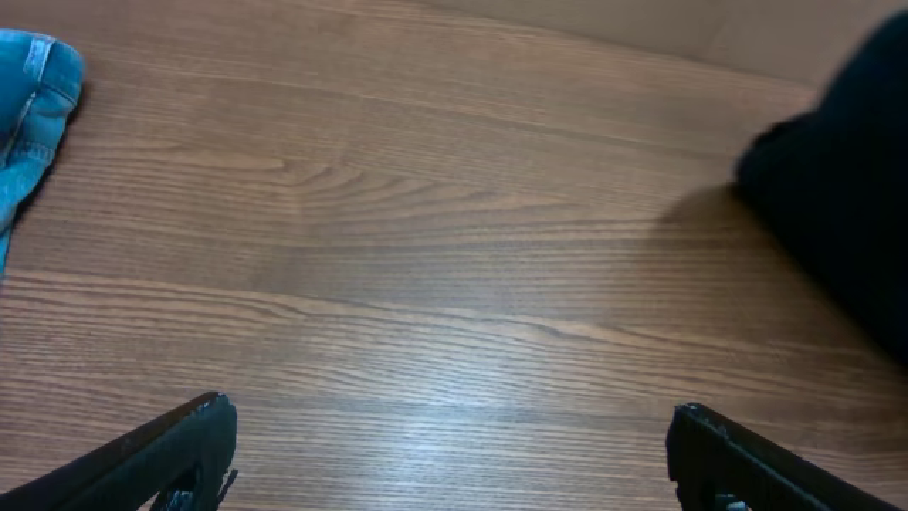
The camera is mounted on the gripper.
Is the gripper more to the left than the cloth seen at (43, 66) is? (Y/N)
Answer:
N
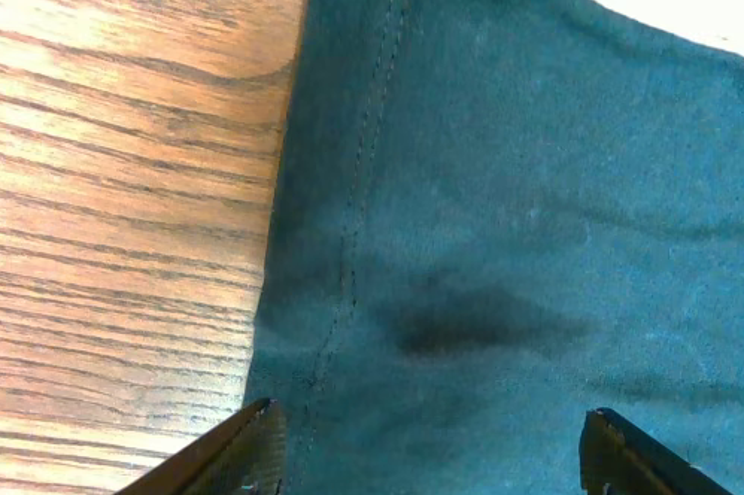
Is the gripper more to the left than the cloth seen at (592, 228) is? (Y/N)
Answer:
Y
